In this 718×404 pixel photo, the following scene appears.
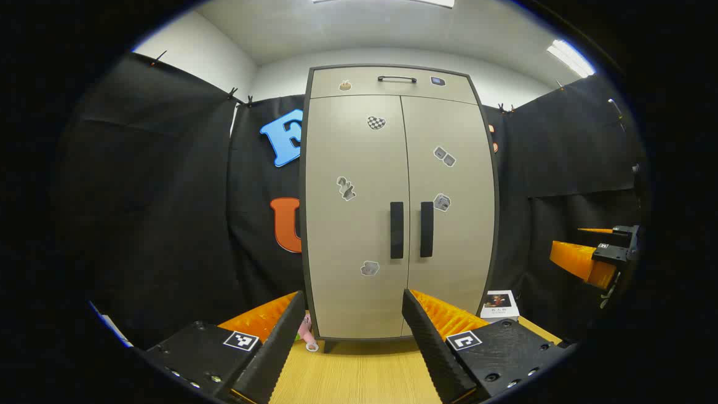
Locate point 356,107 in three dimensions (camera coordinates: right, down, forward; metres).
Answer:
(-0.006, -0.280, 0.462)

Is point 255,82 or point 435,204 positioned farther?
point 255,82

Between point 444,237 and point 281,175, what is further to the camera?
point 281,175

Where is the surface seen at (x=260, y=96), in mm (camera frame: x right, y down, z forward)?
(-665, -820, 1040)

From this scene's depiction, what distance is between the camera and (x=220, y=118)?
741 mm

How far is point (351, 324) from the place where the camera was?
45.9 cm

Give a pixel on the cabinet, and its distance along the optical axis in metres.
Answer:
[397,200], 0.453 metres

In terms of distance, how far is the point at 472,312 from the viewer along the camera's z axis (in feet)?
1.490

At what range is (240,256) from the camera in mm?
869

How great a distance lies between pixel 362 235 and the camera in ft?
1.487

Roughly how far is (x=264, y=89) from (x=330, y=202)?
130.8 cm

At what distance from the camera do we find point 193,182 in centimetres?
63.0

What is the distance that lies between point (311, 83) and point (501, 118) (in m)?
1.033

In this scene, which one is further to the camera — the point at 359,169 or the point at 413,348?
the point at 413,348

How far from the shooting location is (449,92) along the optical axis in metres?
0.455

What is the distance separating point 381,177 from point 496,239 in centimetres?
37.6

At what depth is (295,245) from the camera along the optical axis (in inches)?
35.27

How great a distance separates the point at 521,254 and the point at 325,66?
4.382 feet
